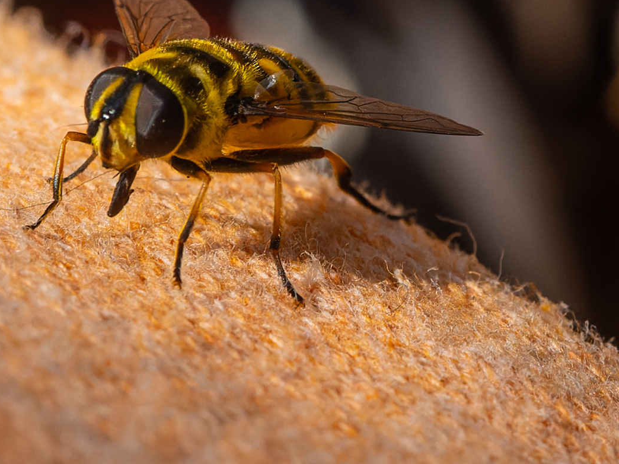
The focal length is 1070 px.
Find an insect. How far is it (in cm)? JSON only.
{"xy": [216, 108], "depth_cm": 4.0}
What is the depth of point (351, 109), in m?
0.04
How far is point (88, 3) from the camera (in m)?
0.06
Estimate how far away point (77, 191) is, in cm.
3.9
